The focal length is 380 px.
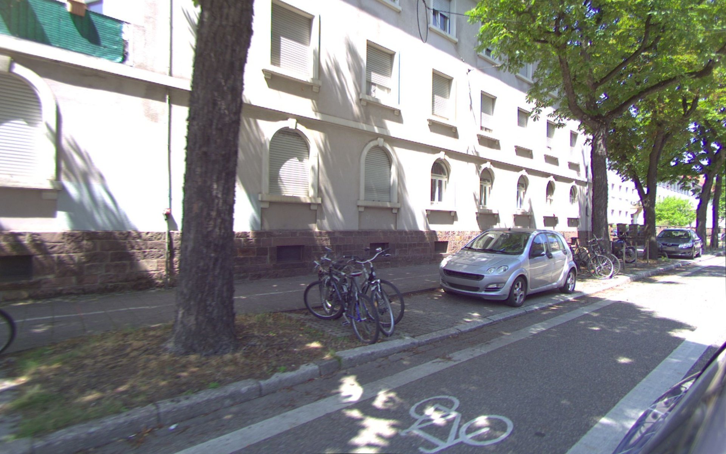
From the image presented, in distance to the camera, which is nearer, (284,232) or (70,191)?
(70,191)

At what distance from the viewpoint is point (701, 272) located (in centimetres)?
1283

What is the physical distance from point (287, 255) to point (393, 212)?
3896 mm

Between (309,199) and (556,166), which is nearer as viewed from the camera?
(309,199)

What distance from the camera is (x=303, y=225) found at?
32.0 feet

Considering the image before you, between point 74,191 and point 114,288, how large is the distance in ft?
5.95

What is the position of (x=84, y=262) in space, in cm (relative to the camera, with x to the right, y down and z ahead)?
(-489, 69, 672)

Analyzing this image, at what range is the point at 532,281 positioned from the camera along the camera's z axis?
295 inches

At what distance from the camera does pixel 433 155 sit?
13015 mm

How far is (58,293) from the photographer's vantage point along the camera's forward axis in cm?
649

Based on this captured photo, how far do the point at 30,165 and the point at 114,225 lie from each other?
156 centimetres

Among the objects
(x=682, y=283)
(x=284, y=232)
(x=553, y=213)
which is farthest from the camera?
(x=553, y=213)

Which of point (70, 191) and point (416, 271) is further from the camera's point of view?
point (416, 271)

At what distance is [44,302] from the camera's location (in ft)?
19.8

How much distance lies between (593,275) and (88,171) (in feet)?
41.8

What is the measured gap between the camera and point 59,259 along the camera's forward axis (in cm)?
647

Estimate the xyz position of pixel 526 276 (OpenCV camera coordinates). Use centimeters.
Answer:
(327, 101, 729)

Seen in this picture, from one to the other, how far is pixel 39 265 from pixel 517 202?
17028 mm

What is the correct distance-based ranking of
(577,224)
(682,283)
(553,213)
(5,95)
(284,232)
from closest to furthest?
(5,95)
(284,232)
(682,283)
(553,213)
(577,224)

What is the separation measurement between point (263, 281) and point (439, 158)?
7888 mm

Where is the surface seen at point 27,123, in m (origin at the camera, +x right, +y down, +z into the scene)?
(-5.57, -1.60, 6.32)

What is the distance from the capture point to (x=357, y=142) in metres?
10.8

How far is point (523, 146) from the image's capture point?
1724cm
